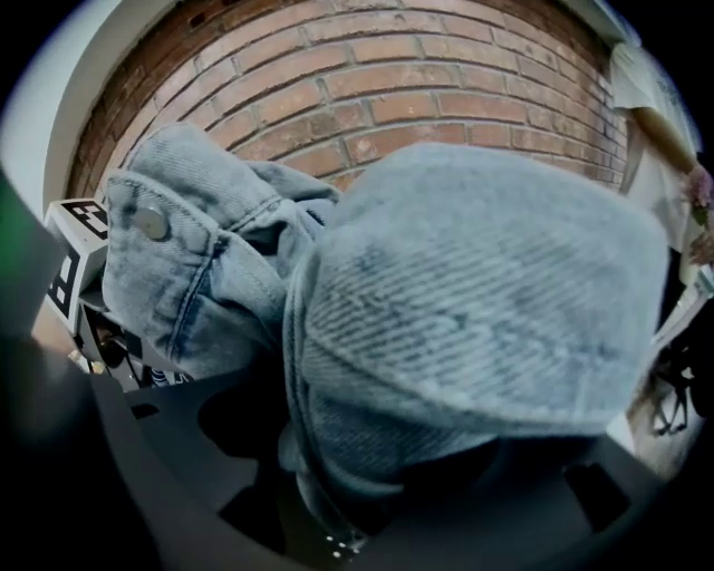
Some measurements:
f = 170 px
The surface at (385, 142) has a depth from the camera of 231 millimeters.
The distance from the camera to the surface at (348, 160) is 250 millimeters.
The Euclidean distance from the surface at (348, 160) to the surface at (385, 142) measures 70 millimeters.
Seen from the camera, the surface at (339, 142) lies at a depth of 229 millimeters.
